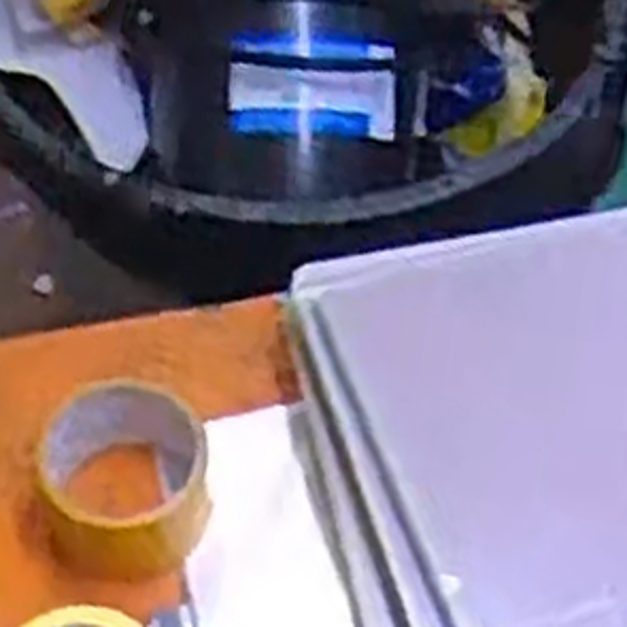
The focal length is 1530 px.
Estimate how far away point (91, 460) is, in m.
0.761
